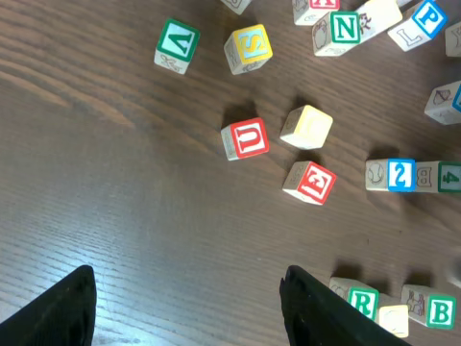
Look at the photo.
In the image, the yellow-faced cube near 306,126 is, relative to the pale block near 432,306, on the left.
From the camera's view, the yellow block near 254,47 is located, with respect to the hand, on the right.
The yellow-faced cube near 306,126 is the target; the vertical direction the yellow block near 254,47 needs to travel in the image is down.
